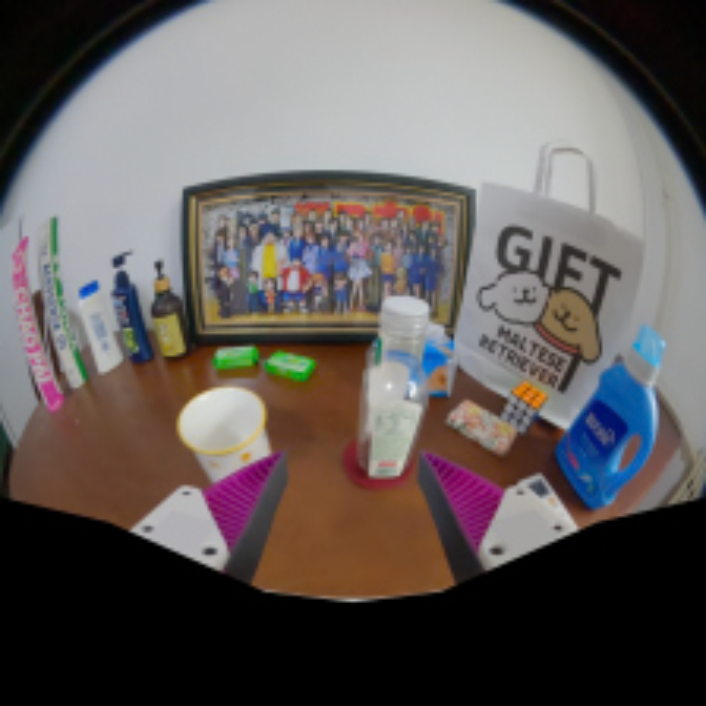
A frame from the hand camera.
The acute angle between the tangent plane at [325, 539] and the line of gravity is 90°.
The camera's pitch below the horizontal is 32°.
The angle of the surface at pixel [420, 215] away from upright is 11°.
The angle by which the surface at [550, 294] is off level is 87°.
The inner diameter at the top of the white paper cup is 8.9 cm.
